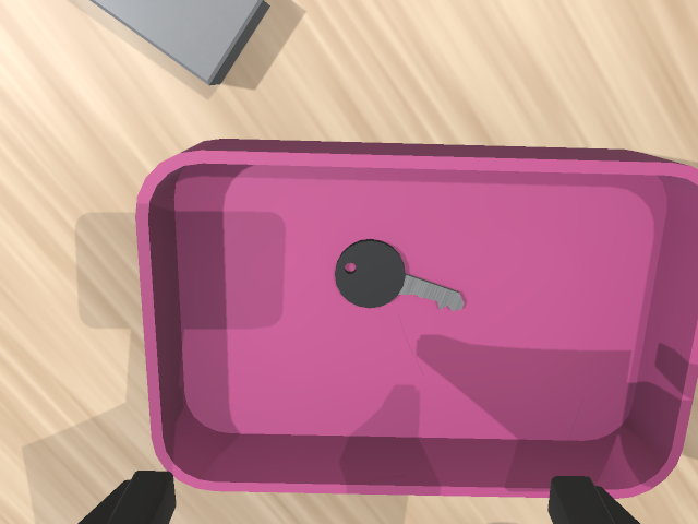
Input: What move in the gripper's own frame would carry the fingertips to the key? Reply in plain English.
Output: 8 mm to the right, 5 mm up and 103 mm forward from the fingertips.
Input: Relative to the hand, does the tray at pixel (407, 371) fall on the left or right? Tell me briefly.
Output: Right, no doubt.
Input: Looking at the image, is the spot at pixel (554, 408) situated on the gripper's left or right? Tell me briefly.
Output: Confirmed: right.
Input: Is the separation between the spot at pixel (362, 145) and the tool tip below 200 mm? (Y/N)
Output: Y.
